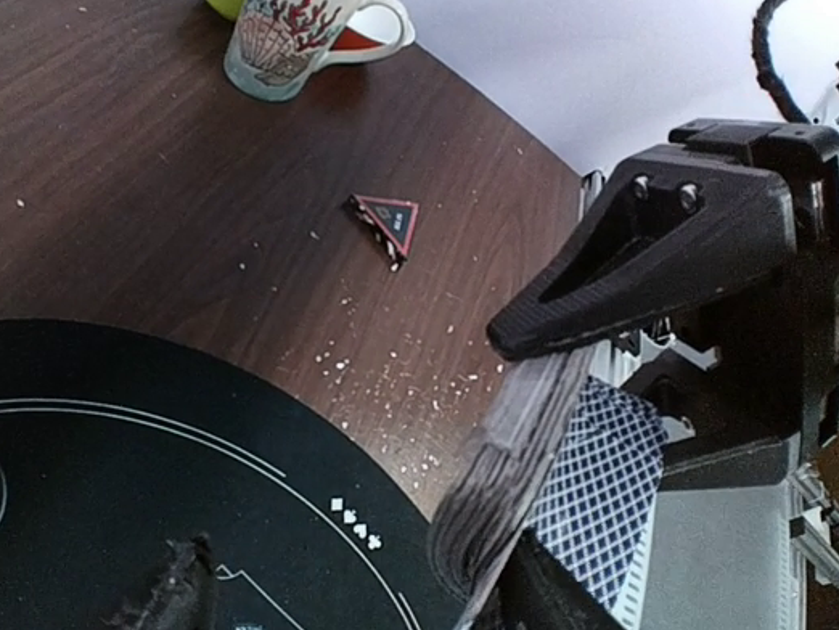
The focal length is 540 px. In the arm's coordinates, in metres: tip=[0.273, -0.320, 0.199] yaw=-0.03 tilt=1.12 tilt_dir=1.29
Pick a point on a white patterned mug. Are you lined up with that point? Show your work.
White patterned mug: pixel (298, 7)
Going straight down, the gripper lands at: (187, 592)
Offset right in the picture ~ -0.012 m, ignoring height (the point only appears right of the landing spot because of the viewpoint)
Offset up in the picture ~ 0.367 m
Picture right, in the arm's axes = (cos(yaw), sin(yaw)) = (cos(-0.03), sin(-0.03)) = (1.000, -0.030)
Picture up, in the arm's axes = (-sin(yaw), cos(yaw)) = (0.030, 1.000)
Move = offset right * picture right + offset up * picture up = -0.012 * (1.000, -0.030) + 0.367 * (0.030, 1.000) = (-0.001, 0.367) m
New position = tip + move = (0.273, -0.320) + (-0.001, 0.367) = (0.272, 0.047) m
Distance to move = sqrt((-0.001)**2 + 0.367**2) = 0.367 m
Lined up (within 0.02 m)? 0.367 >= 0.02, so no
